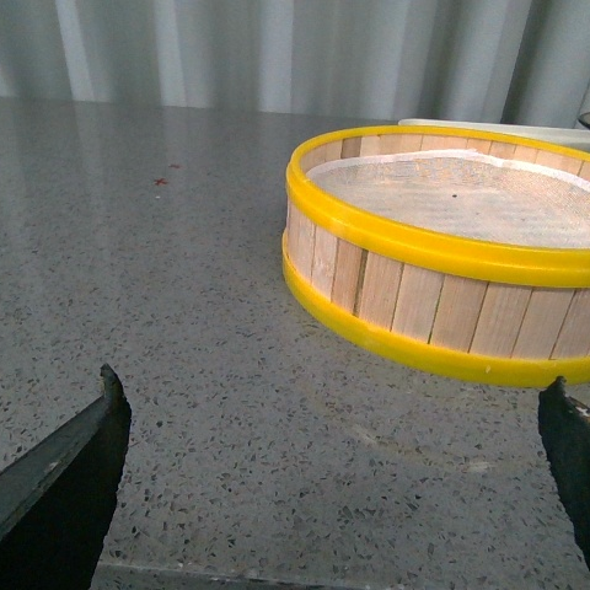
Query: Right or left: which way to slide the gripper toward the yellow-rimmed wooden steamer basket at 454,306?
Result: right
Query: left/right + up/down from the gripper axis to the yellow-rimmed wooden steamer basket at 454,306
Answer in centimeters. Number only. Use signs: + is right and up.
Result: [6.4, -3.8]
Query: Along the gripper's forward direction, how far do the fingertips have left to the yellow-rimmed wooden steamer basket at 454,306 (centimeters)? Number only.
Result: 10.4
